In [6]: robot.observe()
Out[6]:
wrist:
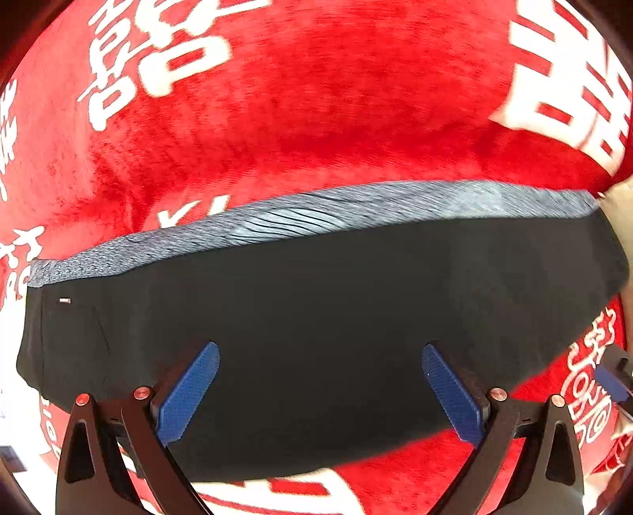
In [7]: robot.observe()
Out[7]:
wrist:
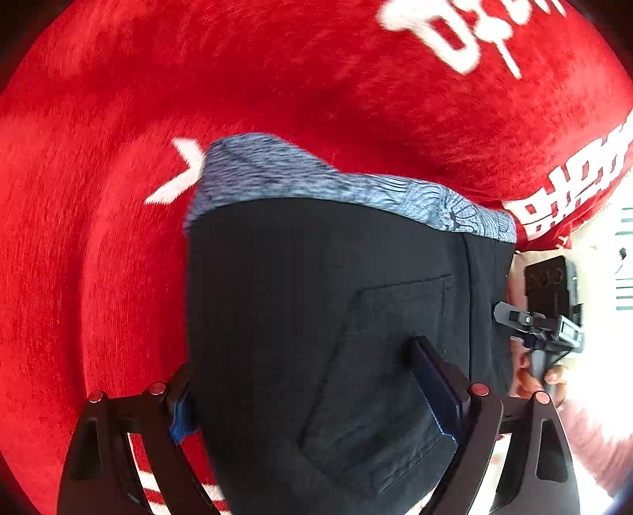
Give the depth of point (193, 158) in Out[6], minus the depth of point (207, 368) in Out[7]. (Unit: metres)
0.132 meters
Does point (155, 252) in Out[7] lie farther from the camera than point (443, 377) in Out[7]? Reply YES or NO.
YES
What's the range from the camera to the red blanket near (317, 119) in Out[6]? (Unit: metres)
around 0.174 meters
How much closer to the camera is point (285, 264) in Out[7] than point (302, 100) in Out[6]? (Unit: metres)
0.072 meters
